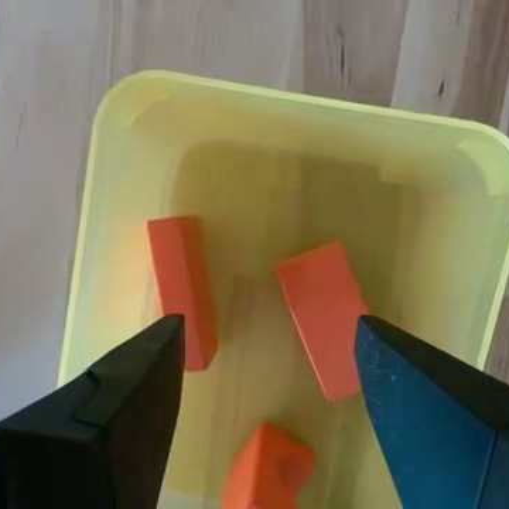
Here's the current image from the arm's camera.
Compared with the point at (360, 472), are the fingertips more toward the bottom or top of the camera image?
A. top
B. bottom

A. top

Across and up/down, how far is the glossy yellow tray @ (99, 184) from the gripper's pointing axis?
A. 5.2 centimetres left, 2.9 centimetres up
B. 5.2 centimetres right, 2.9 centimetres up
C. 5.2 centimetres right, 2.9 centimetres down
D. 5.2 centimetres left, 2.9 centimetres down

A. 5.2 centimetres left, 2.9 centimetres up

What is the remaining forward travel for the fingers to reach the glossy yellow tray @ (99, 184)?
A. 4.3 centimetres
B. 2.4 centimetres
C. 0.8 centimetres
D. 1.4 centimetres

A. 4.3 centimetres

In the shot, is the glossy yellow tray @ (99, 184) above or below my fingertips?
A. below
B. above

B. above

